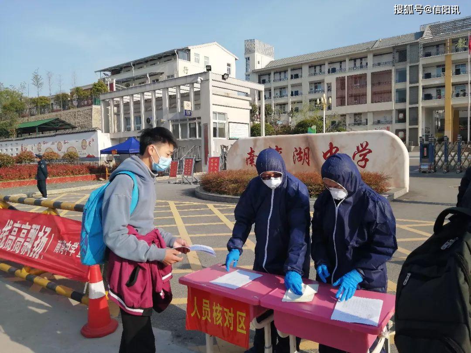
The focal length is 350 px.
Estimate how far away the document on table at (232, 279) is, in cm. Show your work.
Endpoints: (209, 282), (262, 275)
Real span ≈ 36.9 cm
Span in pixels = √((262 - 209)² + (282 - 275)²) = 53 px
Depth = focal length × real span / span in pixels = 350 × 36.9 / 53 = 243.7 cm
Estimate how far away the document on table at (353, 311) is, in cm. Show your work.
Endpoints: (334, 306), (380, 313)
Real span ≈ 25.3 cm
Span in pixels = √((380 - 334)² + (313 - 306)²) = 47 px
Depth = focal length × real span / span in pixels = 350 × 25.3 / 47 = 188.4 cm
